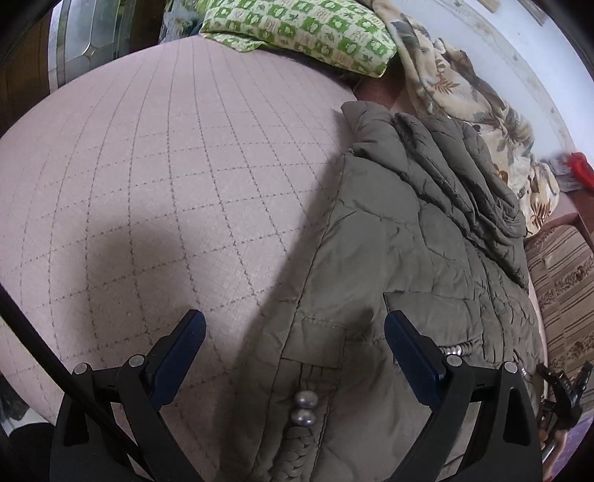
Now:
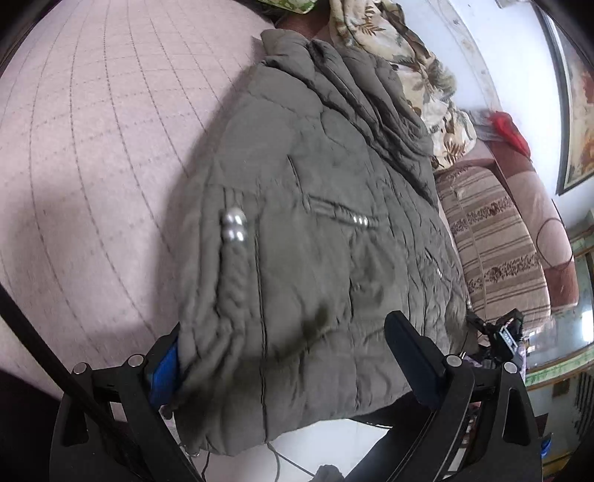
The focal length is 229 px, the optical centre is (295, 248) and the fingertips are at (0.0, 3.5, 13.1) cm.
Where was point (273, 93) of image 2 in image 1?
[368, 198]
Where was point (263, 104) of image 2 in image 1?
[357, 218]
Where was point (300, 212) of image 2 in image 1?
[386, 377]
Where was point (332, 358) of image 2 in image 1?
out of view
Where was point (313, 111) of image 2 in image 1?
[411, 214]
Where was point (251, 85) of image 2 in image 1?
[343, 191]
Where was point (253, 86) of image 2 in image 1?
[345, 193]
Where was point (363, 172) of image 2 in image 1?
[462, 284]
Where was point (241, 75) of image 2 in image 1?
[328, 166]
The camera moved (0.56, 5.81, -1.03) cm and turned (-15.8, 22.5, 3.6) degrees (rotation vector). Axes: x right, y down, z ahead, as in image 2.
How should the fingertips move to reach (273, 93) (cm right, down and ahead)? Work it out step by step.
Match in image 1: (368, 198)
Lens distortion: too large to triangulate
Estimated depth: about 17.9 cm
Right of the camera: about -2.1 cm
Down from the camera: about -14.6 cm
Offset = (right, down, depth) - fingertips = (-2.1, -14.6, 17.9) - (0.0, 3.5, 13.1) = (-2.1, -18.1, 4.8) cm
Would closing now pinch that exact spot? no
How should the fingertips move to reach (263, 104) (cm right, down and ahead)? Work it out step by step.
Match in image 1: (357, 218)
Lens distortion: too large to triangulate
Estimated depth: about 16.4 cm
Right of the camera: about -2.7 cm
Down from the camera: about -12.2 cm
Offset = (right, down, depth) - fingertips = (-2.7, -12.2, 16.4) - (0.0, 3.5, 13.1) = (-2.7, -15.7, 3.3) cm
Would closing now pinch that exact spot? no
